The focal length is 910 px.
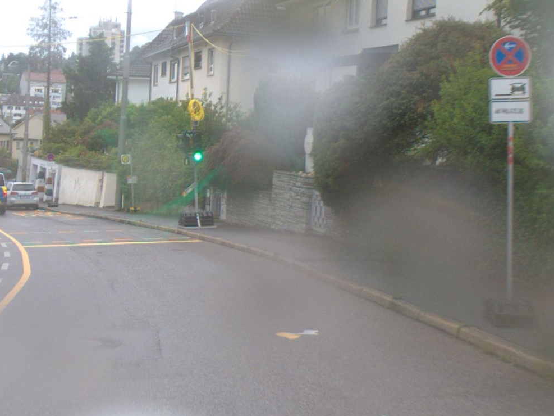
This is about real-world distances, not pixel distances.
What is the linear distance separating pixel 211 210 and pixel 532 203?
20.0 meters

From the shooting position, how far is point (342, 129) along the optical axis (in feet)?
64.6

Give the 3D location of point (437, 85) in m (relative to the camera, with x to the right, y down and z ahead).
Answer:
(3.23, -2.35, 18.53)

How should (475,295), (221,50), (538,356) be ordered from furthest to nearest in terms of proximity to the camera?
(221,50)
(475,295)
(538,356)

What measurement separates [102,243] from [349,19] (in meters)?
15.3

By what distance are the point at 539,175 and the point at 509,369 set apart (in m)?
6.72

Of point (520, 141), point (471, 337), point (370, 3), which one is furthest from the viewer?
point (370, 3)

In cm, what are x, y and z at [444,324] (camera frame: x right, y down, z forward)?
(182, 120, 1003)

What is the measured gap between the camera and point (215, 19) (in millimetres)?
52728

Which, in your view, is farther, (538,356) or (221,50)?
(221,50)

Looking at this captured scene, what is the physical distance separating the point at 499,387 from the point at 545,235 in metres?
7.08

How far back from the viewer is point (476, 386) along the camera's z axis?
722 cm

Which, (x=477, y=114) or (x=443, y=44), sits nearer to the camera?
(x=477, y=114)

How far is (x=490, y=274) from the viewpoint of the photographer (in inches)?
584

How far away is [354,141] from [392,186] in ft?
4.21

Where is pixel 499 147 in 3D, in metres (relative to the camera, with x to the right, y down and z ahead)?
(3.63, -0.95, 15.08)

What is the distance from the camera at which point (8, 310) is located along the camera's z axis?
1112 centimetres

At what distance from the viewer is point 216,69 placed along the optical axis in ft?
161

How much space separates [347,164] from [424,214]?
9.04ft

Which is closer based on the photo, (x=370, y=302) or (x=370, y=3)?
(x=370, y=302)

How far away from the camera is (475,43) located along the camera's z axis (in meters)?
18.9

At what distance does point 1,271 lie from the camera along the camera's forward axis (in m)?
16.1

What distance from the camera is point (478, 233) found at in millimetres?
15661
